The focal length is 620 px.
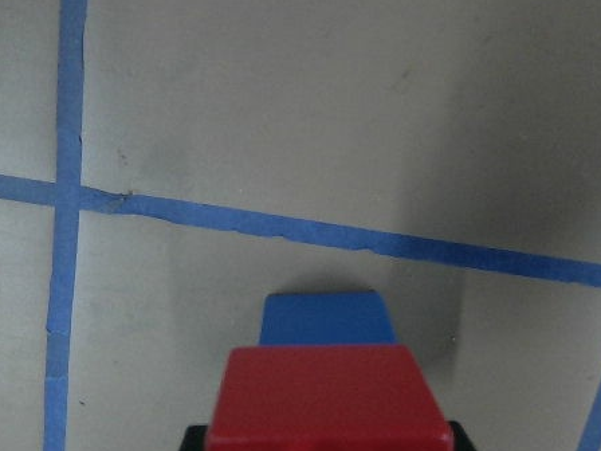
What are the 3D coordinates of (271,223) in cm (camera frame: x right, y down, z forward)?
(-1.2, -0.1, 24.8)

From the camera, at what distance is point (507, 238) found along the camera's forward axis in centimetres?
25.1

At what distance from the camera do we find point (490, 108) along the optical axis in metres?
0.236

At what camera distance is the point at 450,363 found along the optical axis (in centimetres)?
26.7

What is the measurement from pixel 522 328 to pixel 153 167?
0.164 m

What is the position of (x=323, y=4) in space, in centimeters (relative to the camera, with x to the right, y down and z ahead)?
(0.8, -7.9, 22.5)

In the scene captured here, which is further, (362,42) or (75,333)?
(75,333)

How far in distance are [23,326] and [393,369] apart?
176 mm

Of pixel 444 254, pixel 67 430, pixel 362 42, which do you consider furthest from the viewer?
pixel 67 430

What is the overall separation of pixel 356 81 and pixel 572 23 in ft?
0.259

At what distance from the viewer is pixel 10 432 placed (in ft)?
0.906

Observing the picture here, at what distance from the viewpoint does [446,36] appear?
22.8 cm

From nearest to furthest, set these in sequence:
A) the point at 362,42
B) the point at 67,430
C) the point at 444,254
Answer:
the point at 362,42, the point at 444,254, the point at 67,430

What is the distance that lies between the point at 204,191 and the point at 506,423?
16.5 cm

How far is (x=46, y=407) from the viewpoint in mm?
272

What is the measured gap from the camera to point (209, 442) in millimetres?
125

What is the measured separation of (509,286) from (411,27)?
0.361 ft

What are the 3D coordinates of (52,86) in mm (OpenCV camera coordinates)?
(-93, -52, 232)

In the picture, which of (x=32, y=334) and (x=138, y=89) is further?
(x=32, y=334)

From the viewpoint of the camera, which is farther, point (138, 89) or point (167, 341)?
point (167, 341)

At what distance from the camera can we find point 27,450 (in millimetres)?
279

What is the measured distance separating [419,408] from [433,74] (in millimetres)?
137

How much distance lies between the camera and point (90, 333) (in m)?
0.262
